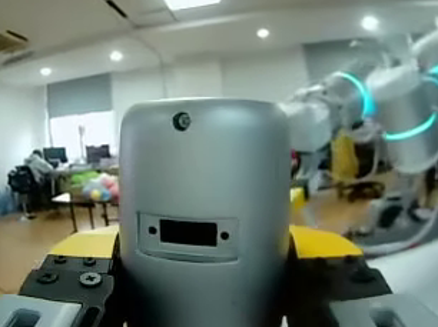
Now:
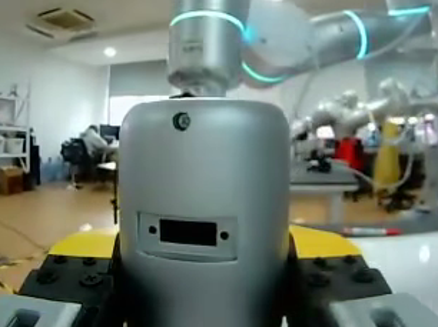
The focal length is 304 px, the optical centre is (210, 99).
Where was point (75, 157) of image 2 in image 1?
[23, 186]
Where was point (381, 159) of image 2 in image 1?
[336, 151]
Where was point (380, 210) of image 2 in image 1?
[341, 201]
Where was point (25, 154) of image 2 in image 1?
out of view
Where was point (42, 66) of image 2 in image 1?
out of view
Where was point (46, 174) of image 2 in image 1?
out of view
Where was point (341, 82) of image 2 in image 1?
[284, 79]
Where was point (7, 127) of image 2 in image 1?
out of view
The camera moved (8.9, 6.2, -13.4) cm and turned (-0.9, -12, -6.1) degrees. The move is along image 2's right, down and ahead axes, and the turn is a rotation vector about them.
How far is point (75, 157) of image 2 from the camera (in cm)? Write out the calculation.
Match in image 1: (23, 186)
Lens distortion: too large to triangulate
Estimated depth ≈ 468.9 cm
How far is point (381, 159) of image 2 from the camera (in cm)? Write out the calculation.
Match in image 1: (336, 151)
Lens distortion: too large to triangulate
Estimated depth ≈ 320.6 cm
